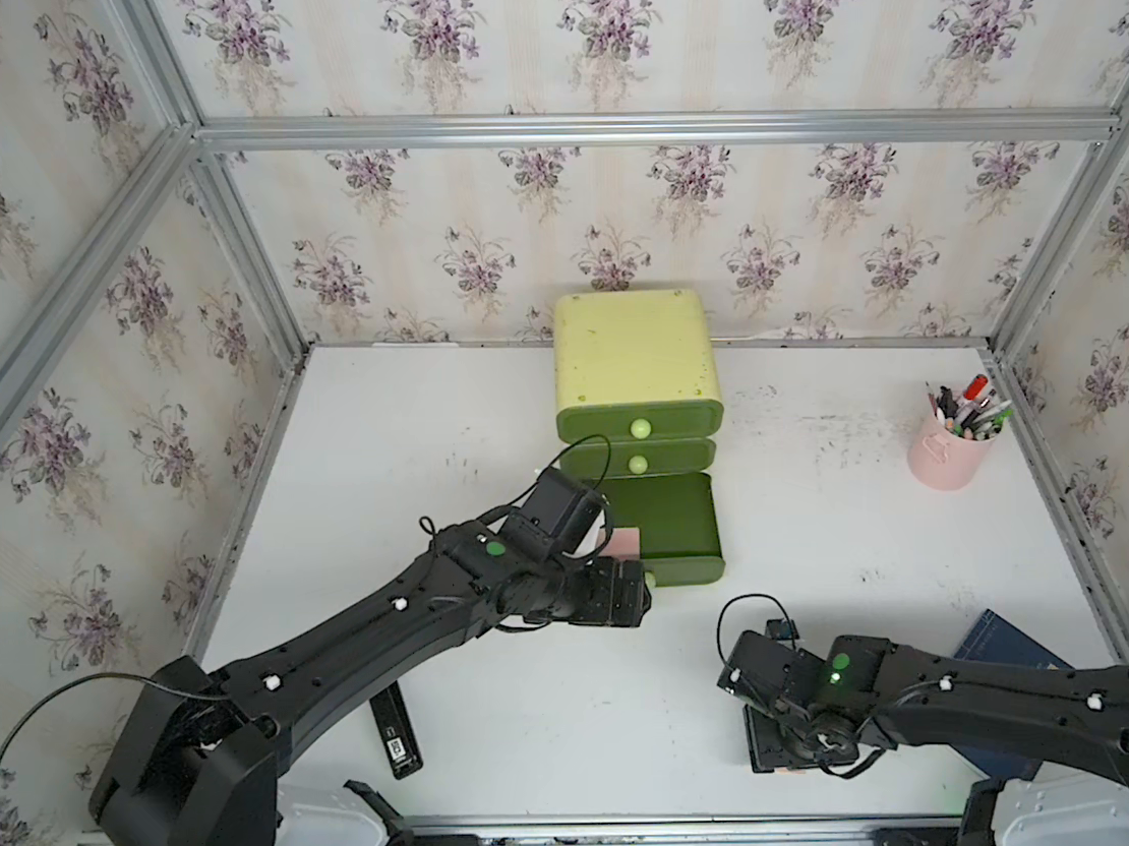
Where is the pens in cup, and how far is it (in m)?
(975, 412), 1.012 m
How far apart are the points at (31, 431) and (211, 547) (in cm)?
35.8
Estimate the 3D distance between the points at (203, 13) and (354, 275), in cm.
39.3
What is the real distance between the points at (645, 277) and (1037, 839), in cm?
86.4
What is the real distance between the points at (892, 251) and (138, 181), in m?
1.022
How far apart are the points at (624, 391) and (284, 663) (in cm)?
49.4
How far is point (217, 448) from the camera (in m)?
1.043
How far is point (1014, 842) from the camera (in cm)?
61.4
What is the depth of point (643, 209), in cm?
108.7
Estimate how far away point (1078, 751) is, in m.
0.478
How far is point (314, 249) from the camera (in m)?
1.127
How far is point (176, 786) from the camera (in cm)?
44.2
